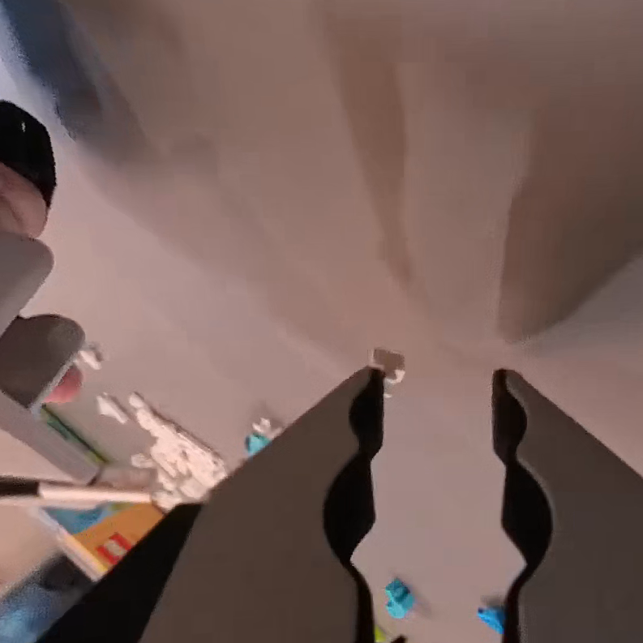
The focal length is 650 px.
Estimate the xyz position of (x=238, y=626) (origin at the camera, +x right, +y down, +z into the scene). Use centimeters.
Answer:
(-0.9, 3.6, 7.3)

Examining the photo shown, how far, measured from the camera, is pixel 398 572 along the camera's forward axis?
0.280 meters

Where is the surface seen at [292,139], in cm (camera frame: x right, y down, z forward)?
(-0.4, -4.1, 17.2)

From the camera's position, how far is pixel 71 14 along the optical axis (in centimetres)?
21.4

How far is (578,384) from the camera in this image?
143 mm

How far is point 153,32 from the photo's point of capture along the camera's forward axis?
0.191 meters

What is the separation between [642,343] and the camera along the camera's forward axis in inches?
4.90

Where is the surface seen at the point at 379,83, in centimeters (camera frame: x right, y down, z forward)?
(1.4, -4.6, 14.3)

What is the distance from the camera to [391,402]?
20.5 cm

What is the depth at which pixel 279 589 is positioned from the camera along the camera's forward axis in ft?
0.256

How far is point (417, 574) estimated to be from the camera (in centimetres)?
26.7

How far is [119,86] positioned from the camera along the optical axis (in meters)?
0.217
